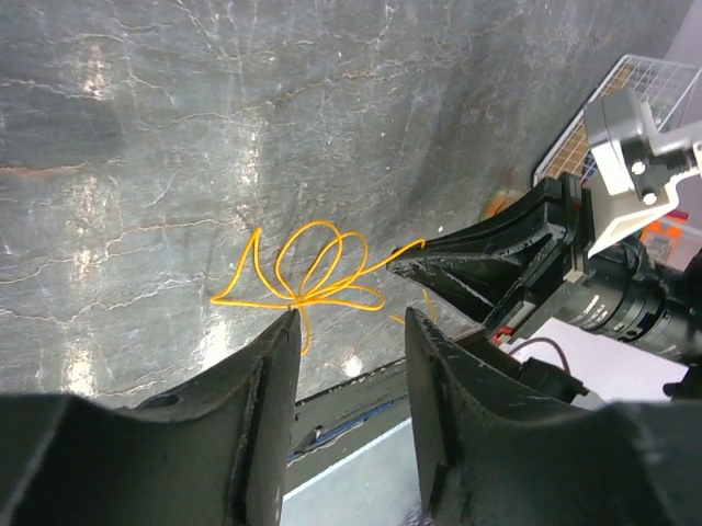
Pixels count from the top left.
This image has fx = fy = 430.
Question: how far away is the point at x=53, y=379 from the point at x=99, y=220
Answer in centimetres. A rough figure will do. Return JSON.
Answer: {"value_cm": 8}

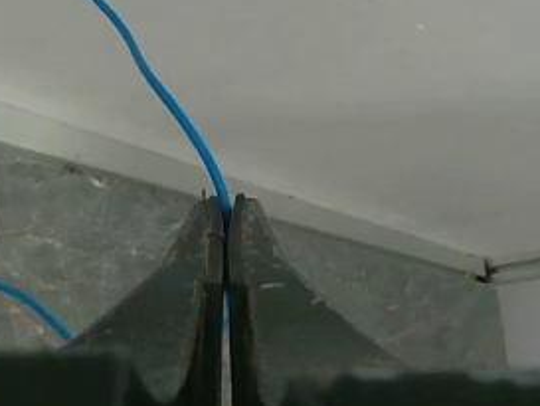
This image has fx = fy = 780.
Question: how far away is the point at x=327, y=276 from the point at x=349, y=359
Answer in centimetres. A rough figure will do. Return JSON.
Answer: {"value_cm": 55}

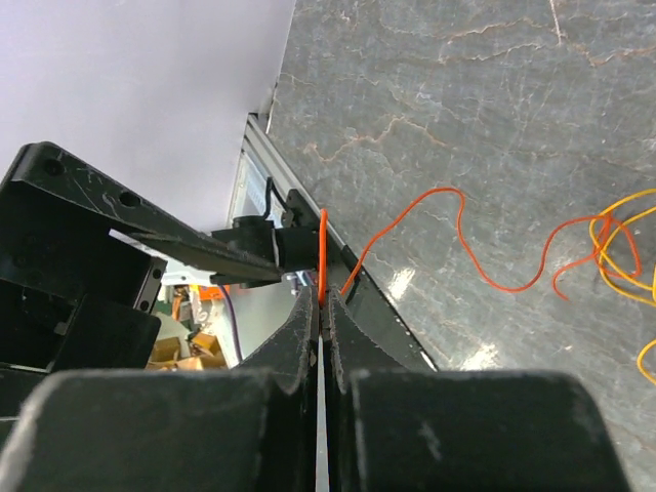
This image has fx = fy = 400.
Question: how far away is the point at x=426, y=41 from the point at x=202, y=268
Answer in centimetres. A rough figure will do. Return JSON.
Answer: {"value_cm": 30}

